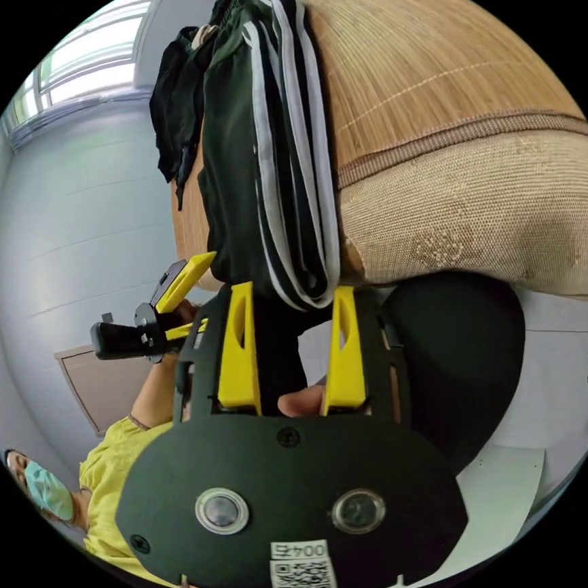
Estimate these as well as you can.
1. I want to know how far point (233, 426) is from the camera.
Looks like 46 mm.
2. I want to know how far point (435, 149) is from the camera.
Looks like 51 mm.
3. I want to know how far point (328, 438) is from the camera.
Looks like 44 mm.
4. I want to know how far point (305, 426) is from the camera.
Looks like 47 mm.
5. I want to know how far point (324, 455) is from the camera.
Looks like 40 mm.
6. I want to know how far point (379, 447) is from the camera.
Looks like 40 mm.
